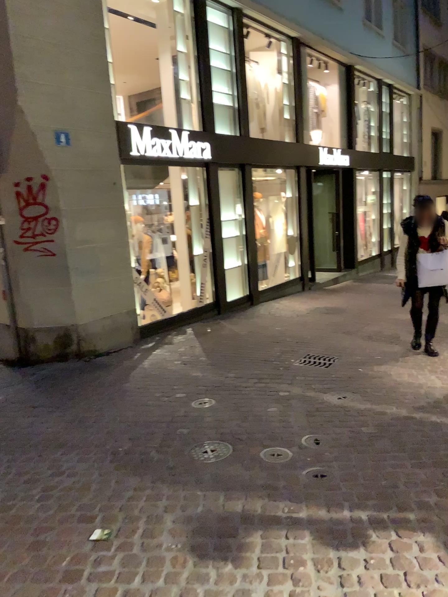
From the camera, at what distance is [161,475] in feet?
9.67

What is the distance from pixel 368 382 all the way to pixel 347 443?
128 centimetres

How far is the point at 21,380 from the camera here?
4.93 m

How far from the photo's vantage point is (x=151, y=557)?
2209mm

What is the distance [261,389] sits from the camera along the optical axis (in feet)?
14.6

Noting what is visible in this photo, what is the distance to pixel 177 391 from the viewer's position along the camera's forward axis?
14.7ft

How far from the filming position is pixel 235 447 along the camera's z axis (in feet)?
10.8

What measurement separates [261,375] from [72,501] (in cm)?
248

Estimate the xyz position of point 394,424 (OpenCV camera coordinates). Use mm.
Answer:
(1192, 922, 3457)

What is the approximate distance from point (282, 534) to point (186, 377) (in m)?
2.65

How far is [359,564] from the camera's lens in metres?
2.08

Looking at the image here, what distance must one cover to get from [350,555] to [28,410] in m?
2.94

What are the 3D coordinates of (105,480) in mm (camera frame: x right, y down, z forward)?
(-694, 1109, 2924)

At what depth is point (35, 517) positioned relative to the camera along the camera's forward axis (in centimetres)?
257

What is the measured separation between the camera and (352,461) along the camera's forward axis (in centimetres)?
298

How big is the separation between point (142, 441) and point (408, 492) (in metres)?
1.75

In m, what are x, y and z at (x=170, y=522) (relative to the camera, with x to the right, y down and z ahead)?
(-0.26, 1.14, 2.47)
